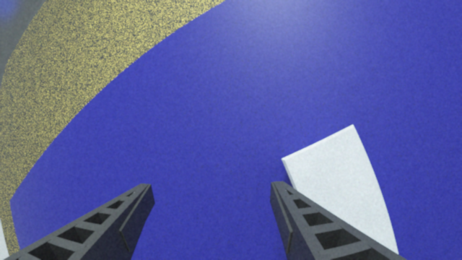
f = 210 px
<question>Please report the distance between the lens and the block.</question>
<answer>3.6 inches</answer>
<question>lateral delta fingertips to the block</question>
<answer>right 2.5 inches</answer>
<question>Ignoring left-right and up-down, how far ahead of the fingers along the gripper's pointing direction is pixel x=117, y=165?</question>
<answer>3.6 inches</answer>
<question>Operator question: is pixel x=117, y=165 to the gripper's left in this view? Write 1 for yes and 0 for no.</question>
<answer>1</answer>
